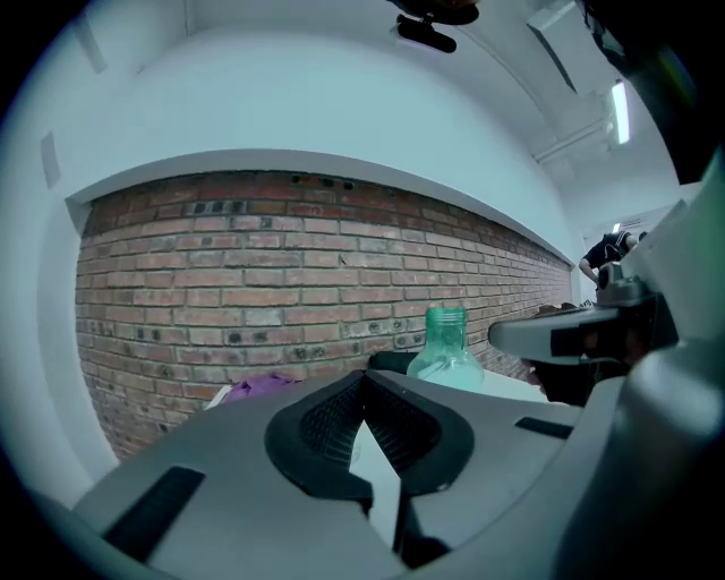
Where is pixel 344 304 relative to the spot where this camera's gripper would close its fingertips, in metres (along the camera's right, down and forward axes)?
(-0.064, -0.003, 0.438)

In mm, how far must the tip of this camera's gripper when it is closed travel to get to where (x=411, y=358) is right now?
425

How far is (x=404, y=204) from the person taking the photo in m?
0.66

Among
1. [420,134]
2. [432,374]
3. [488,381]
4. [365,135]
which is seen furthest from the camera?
[420,134]

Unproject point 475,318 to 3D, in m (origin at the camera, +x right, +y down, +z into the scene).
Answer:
(0.570, 0.153, 0.765)

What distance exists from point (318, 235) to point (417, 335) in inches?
20.26

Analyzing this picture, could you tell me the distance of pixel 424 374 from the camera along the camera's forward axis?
0.23 meters

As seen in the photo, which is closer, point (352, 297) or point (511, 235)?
point (352, 297)

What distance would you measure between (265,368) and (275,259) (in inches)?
13.12

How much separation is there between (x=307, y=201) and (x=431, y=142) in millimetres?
588

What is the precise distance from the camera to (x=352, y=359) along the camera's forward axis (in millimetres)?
540

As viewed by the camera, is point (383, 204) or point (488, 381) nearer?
point (488, 381)

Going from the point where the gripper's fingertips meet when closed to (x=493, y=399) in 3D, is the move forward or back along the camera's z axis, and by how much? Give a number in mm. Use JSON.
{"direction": "back", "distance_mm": 55}

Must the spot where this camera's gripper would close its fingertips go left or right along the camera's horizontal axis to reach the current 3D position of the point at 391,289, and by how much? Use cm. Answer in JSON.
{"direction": "right", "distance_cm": 9.7}

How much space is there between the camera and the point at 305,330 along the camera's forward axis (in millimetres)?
499

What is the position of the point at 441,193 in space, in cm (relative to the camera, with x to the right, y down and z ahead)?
(32.4, -39.3, 61.2)

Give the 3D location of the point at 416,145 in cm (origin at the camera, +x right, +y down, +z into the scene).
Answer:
(21.2, -56.2, 53.8)

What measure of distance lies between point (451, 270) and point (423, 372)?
61.4 cm

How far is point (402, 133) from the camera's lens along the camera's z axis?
522mm

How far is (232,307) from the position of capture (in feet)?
1.42

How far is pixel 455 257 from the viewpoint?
0.74 metres

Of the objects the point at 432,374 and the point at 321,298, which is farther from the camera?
the point at 321,298

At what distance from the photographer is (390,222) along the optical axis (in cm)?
62.9

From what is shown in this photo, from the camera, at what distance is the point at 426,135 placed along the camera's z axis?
569 mm

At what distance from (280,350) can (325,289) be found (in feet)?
0.77

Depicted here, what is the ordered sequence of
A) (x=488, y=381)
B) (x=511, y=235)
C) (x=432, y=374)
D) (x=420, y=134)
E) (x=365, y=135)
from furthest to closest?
(x=511, y=235), (x=420, y=134), (x=365, y=135), (x=488, y=381), (x=432, y=374)

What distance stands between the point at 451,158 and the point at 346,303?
785mm
